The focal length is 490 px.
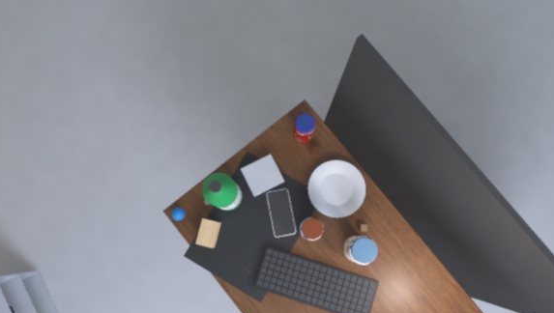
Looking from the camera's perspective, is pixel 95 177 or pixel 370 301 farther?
pixel 95 177

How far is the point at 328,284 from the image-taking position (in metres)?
1.446

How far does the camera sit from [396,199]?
7.249 feet

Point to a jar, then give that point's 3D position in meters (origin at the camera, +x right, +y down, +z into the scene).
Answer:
[361, 249], at (0.231, 0.257, 1.328)

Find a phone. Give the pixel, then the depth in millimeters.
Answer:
(280, 213), 1489 millimeters

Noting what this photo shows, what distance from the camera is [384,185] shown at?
223.9 centimetres

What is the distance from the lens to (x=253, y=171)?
1.489 m

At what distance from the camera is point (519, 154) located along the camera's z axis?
2.438 meters

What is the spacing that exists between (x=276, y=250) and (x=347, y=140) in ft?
3.040

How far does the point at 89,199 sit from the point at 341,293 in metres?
1.499

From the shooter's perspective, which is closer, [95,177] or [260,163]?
[260,163]

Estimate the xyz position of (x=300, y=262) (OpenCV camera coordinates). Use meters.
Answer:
(0.070, 0.319, 1.457)

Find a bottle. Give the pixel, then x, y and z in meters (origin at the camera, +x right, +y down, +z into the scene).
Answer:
[221, 191], at (-0.139, 0.089, 1.227)

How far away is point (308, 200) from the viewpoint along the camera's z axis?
150.3 centimetres

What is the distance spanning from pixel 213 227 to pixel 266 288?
24.4cm

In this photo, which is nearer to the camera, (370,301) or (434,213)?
(370,301)

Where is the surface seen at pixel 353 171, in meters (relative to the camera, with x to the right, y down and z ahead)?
(0.237, 0.047, 1.503)

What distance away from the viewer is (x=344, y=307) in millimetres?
1435

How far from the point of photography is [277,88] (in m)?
2.500

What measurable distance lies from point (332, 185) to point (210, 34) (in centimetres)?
137.2
